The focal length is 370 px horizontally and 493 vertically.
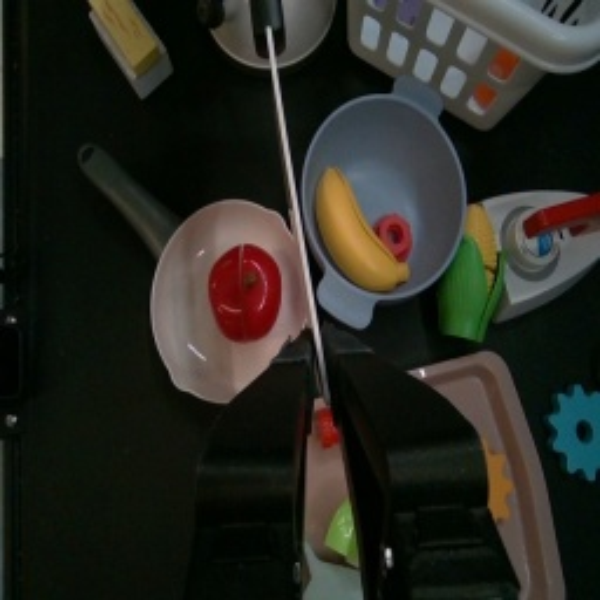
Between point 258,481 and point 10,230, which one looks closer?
point 258,481

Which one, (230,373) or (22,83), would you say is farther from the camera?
(22,83)

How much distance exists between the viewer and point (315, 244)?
26.0 centimetres

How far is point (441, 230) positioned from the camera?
0.926 ft

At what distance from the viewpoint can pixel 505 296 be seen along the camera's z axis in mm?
286

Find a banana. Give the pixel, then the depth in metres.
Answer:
[348,228], 0.281 metres

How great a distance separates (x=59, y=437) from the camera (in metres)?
0.284

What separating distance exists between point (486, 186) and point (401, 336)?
0.133 m

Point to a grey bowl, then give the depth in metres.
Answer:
(411, 153), 0.298 metres

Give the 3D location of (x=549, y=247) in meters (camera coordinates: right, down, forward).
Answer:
(0.192, -0.030, 0.282)

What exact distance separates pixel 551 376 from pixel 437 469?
0.293 metres

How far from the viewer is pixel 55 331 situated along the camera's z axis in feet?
0.987

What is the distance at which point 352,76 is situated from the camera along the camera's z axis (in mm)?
350

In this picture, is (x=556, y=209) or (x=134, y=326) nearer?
(x=556, y=209)

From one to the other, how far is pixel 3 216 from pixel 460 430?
0.390 m

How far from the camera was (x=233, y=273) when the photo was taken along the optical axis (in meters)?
0.257

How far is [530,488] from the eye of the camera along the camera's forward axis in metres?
0.274

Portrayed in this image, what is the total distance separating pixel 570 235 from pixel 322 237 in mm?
201

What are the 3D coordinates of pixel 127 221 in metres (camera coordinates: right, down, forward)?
(-0.139, -0.046, 0.291)
